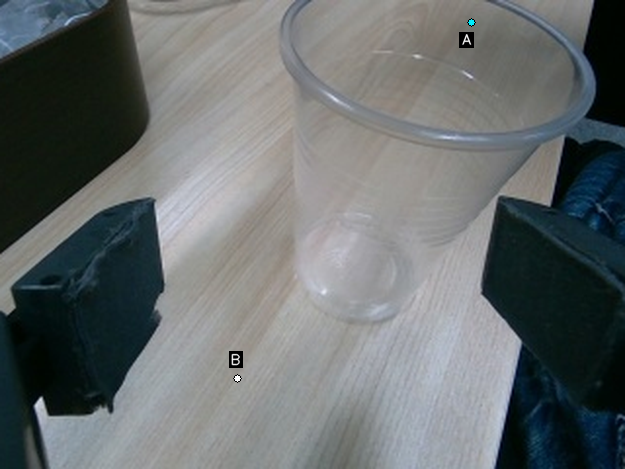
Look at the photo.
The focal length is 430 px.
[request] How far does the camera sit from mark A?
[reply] 128 millimeters
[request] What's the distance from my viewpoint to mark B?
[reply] 140 millimeters
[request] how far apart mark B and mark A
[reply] 133 millimeters
